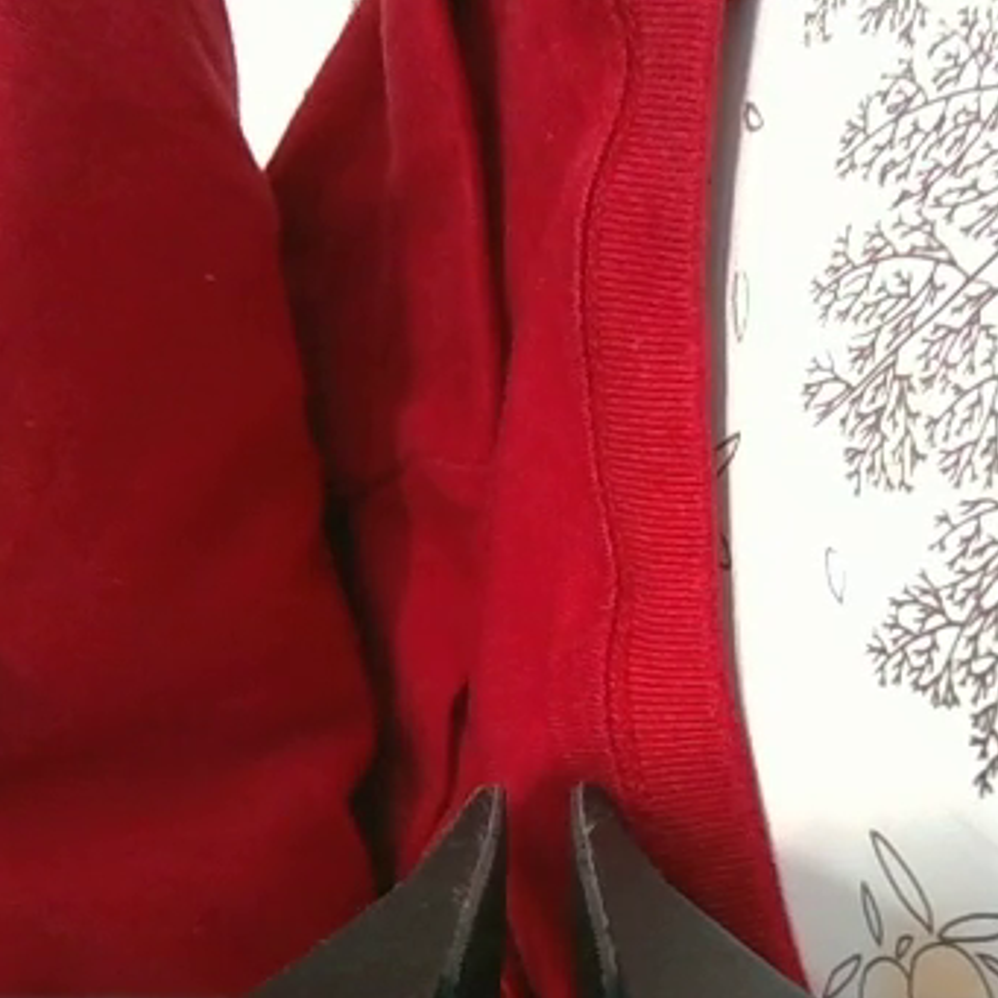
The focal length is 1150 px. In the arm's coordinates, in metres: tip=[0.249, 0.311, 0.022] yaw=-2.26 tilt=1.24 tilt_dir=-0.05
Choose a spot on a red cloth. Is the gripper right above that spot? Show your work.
Red cloth: at (89, 475)
Going straight down, the gripper lands at: (537, 813)
Gap right in the picture ≈ -0.017 m
Gap up in the picture ≈ 0.042 m
Picture right, in the arm's axes = (cos(yaw), sin(yaw)) = (cos(-2.26), sin(-2.26)) = (-0.636, -0.772)
Picture up, in the arm's axes = (-sin(yaw), cos(yaw)) = (0.772, -0.636)
Move = gap right × picture right + gap up × picture up = -0.017 × (-0.636, -0.772) + 0.042 × (0.772, -0.636) = (0.043, -0.014) m
Target = tip + move = (0.249, 0.311) + (0.043, -0.014) = (0.292, 0.297) m
Length of the move = √(0.043² + (-0.014)²) = 0.045 m
Lined up (within 0.02 m)? 0.045 ≥ 0.02, so no
